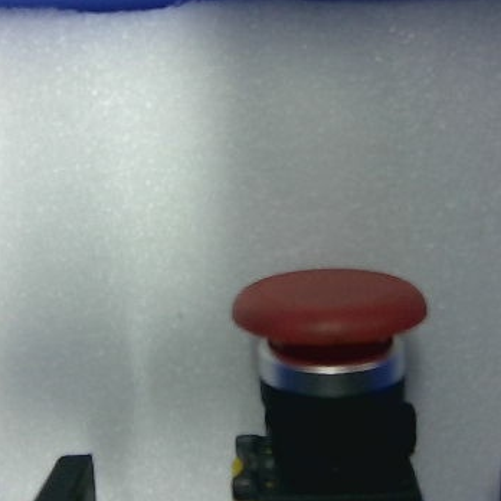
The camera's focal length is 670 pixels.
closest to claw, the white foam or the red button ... red button
